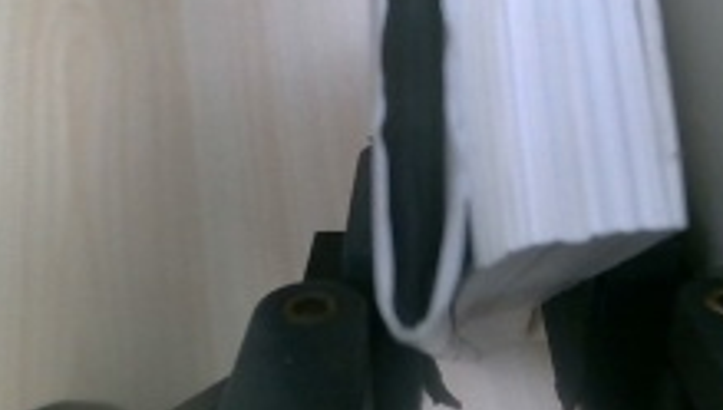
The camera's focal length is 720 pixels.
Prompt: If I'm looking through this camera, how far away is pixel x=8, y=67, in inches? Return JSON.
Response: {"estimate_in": 9.7}

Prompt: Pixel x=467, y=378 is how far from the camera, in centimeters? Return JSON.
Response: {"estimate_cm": 24.4}

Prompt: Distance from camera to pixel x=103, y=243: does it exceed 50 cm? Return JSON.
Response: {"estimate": false}

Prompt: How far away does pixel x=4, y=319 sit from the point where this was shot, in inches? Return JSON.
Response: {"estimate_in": 9.1}

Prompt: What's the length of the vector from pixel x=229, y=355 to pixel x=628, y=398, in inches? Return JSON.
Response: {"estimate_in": 6.8}

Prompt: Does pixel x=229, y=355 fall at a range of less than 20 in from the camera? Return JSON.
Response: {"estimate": true}

